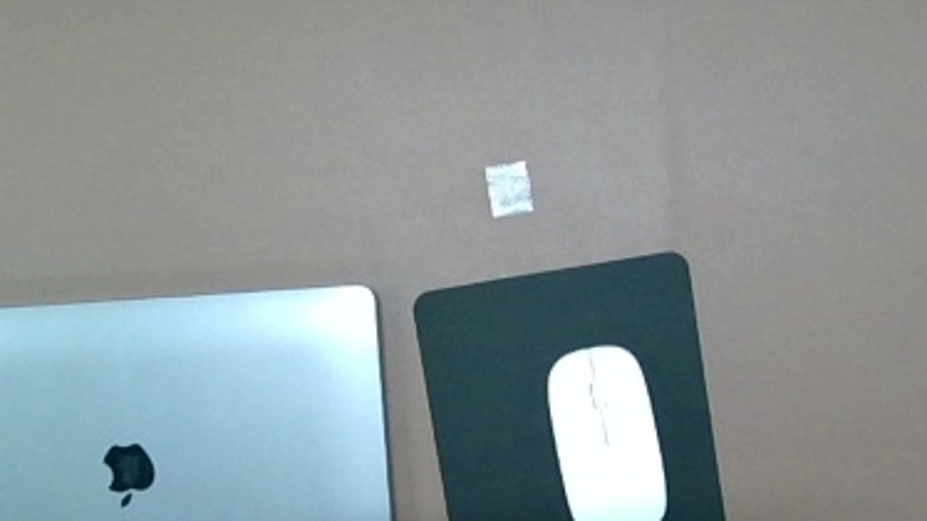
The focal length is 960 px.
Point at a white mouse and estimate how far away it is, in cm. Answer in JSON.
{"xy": [601, 410], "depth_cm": 56.8}
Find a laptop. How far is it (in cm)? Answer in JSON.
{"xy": [127, 475], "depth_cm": 57.0}
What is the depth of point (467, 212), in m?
0.562
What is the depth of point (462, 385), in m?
0.570
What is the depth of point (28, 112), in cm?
56.5
